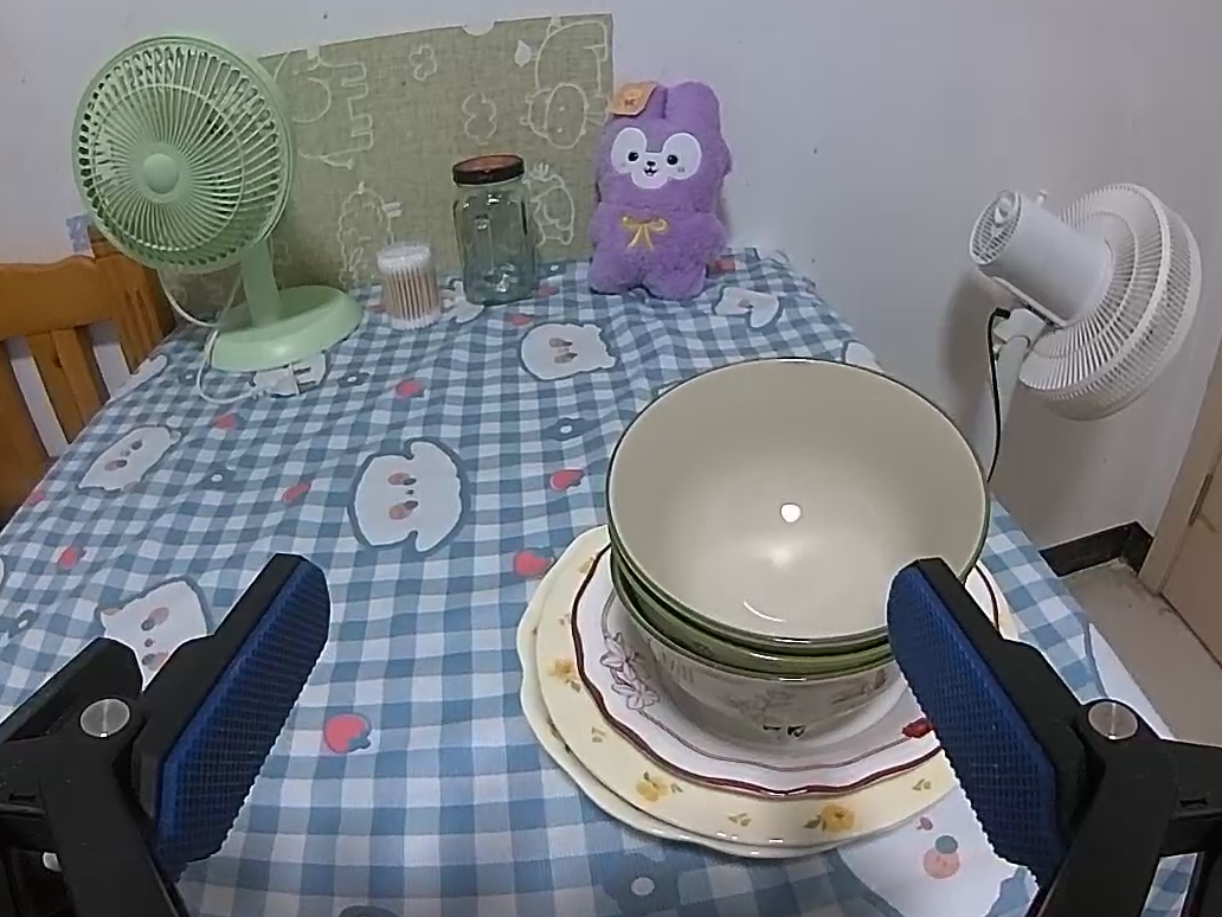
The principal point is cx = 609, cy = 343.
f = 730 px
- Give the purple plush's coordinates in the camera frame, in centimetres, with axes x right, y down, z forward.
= (5.2, -19.6, 68.9)
